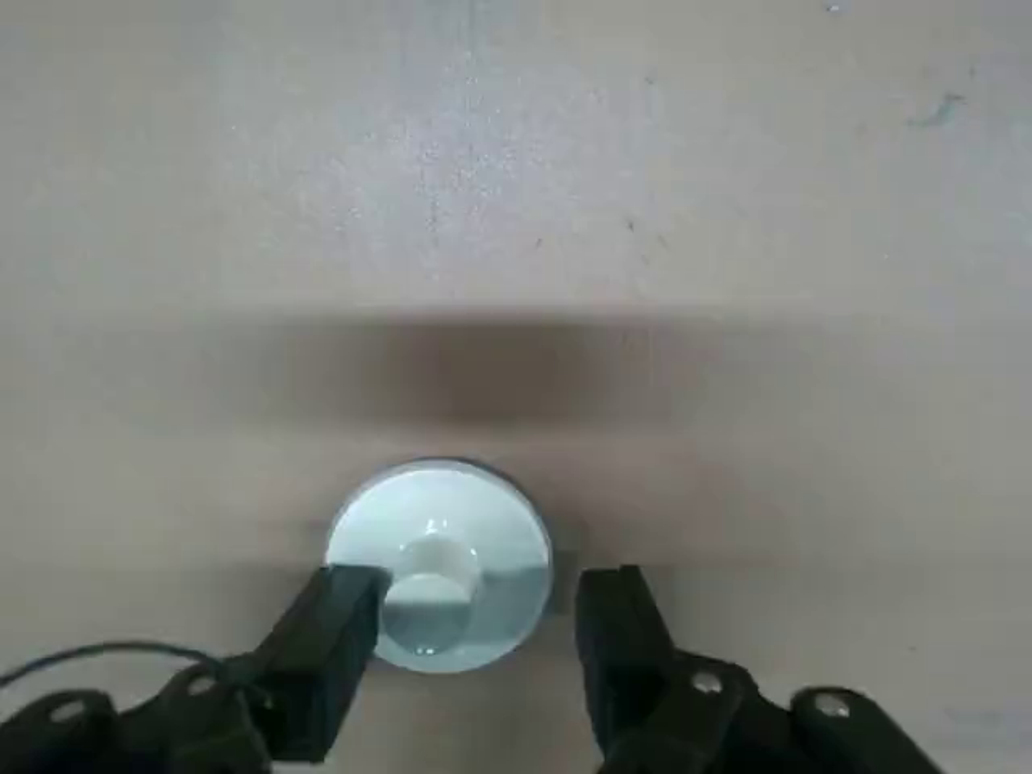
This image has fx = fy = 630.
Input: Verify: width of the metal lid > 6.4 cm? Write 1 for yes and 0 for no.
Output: 0
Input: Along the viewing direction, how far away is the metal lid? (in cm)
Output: 14.8 cm
